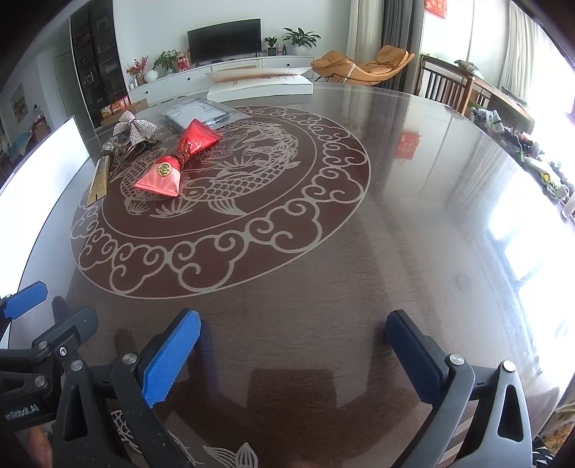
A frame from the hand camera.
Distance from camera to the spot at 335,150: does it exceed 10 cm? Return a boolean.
True
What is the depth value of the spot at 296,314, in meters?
0.118 m.
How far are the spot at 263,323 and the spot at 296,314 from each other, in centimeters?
1.9 cm.
